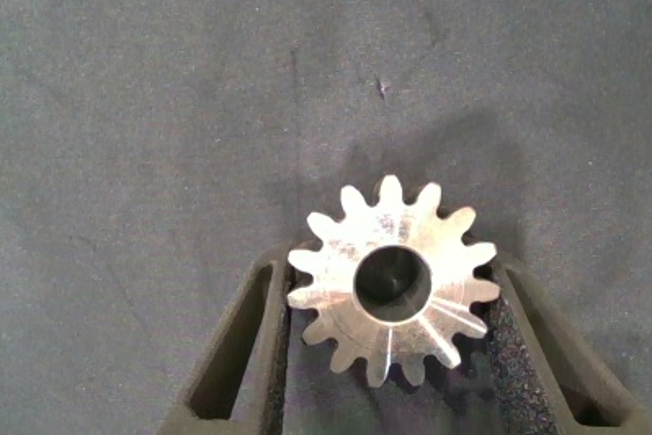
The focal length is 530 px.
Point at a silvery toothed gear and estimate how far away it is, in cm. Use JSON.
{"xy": [396, 231], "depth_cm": 11.1}
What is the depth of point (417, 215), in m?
0.111
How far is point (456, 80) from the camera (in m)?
0.124
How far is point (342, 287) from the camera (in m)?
0.111
